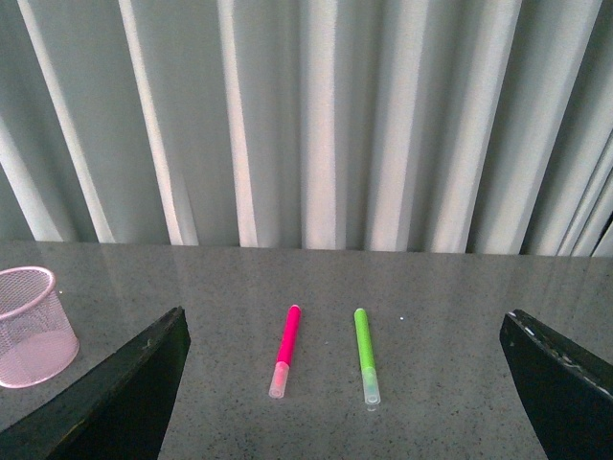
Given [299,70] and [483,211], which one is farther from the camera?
[483,211]

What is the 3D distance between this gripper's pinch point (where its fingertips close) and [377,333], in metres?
0.395

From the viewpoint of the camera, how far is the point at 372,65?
0.543 m

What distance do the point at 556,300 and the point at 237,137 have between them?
1.676ft

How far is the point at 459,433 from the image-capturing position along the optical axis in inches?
14.07

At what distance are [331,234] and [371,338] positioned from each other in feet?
0.736

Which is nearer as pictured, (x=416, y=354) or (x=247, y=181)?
(x=416, y=354)

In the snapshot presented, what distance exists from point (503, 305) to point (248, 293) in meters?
0.357

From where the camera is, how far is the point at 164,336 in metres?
0.085

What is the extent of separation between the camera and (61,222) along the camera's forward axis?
679 millimetres

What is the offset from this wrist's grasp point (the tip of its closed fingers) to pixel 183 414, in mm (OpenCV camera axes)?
(-131, 156, 276)

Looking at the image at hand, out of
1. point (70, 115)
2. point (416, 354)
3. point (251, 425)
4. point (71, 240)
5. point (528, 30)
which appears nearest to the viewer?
point (251, 425)

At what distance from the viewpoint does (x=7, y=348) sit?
1.208ft

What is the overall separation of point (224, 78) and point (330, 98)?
14.5cm

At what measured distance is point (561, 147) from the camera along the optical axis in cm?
56.5

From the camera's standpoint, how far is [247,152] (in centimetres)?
56.4

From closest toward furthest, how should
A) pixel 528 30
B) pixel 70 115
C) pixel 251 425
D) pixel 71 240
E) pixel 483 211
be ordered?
pixel 251 425 → pixel 528 30 → pixel 70 115 → pixel 483 211 → pixel 71 240

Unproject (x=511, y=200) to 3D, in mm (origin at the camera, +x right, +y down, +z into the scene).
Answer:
(321, -53, 593)

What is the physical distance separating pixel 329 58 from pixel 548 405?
1.608ft

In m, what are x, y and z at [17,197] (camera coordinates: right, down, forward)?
(-0.494, -0.063, 0.644)

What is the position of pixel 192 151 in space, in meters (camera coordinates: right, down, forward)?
(-0.183, -0.132, 0.606)

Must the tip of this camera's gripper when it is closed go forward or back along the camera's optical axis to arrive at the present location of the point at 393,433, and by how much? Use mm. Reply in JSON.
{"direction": "forward", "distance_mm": 257}

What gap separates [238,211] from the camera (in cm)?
63.8

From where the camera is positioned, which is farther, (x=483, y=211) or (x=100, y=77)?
(x=483, y=211)

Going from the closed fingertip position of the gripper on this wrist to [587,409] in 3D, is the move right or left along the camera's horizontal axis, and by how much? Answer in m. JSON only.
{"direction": "right", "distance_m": 0.045}

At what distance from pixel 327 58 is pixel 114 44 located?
11.92 inches

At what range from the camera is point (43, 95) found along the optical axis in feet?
1.886
